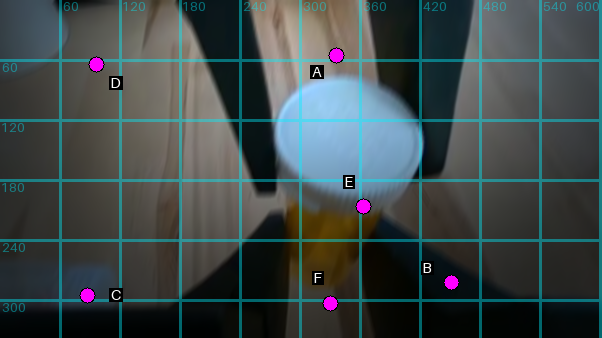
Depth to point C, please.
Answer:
Approximately 19.1 centimeters.
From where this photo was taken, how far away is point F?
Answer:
Approximately 20.9 centimeters.
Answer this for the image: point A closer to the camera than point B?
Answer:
No.
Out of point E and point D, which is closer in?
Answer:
Point E.
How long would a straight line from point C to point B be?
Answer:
Approximately 18.9 centimeters.
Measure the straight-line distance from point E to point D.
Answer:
Approximately 34.4 centimeters.
